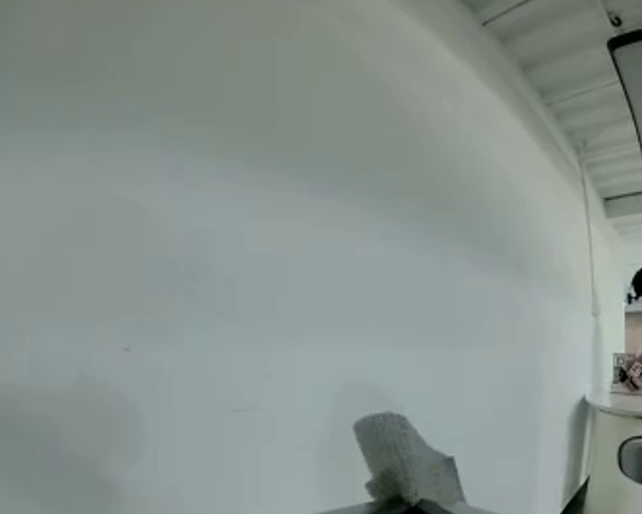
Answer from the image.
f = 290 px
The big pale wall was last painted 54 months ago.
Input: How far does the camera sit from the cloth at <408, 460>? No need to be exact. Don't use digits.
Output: Four inches
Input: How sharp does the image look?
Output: Rather soft and slightly blurry
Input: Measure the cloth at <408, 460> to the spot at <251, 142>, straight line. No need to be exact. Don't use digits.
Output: Twenty-two inches
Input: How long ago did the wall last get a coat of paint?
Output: 54 months ago
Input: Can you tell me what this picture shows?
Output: A large pale wall fills most of the view, with a grey textured piece of material held near the bottom and part of a white counter or cabinet at the right.
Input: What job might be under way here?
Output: It looks like a wall is being wiped with a grey cloth.
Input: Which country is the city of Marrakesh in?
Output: Morocco
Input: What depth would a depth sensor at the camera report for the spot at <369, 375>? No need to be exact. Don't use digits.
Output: Twenty-one inches
